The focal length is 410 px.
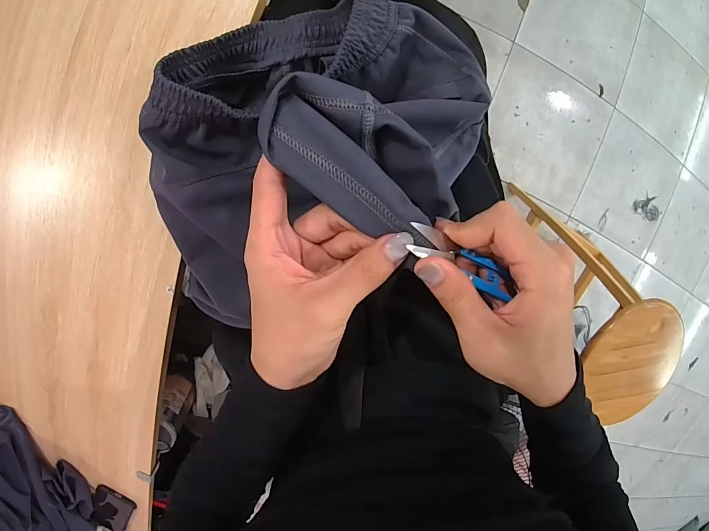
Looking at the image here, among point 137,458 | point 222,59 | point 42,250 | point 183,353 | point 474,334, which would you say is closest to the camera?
point 474,334

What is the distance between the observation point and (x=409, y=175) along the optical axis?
28.2cm

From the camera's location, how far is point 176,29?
293 mm

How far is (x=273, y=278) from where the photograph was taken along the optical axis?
25.1 centimetres

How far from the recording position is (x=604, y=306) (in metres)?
1.440

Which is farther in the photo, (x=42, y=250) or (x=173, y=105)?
(x=42, y=250)

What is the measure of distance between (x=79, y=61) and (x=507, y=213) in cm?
39.9

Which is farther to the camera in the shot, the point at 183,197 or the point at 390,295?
the point at 390,295

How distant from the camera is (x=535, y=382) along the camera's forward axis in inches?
9.53

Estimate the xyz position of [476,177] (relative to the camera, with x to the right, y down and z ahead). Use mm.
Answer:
(115, -83, 368)

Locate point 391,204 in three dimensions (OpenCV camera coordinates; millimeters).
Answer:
(22, -36, 238)

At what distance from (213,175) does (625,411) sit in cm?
86.8

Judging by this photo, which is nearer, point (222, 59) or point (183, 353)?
point (222, 59)

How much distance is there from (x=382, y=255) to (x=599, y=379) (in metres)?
0.640

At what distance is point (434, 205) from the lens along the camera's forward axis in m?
0.283

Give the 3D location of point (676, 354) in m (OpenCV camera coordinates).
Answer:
(0.691, 0.180, 0.655)

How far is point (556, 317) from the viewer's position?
224 millimetres

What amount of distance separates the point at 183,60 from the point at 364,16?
0.139 m

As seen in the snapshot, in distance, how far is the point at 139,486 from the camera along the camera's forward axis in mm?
513

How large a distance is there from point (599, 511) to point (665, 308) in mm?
511

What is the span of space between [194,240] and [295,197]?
124 mm

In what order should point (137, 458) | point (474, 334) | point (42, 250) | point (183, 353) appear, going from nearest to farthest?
point (474, 334) < point (42, 250) < point (137, 458) < point (183, 353)

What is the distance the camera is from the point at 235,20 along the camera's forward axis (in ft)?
0.961
